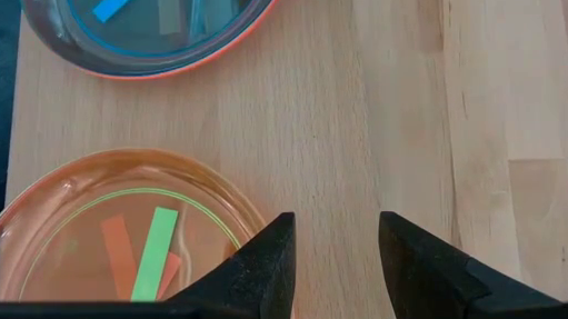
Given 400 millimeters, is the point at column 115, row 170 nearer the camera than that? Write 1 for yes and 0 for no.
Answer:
1
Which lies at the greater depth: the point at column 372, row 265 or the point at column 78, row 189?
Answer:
the point at column 78, row 189
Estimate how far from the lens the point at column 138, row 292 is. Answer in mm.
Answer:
roughly 170 millimeters
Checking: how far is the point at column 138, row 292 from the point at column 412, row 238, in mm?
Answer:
roughly 137 millimeters
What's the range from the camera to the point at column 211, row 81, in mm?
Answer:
roughly 188 millimeters
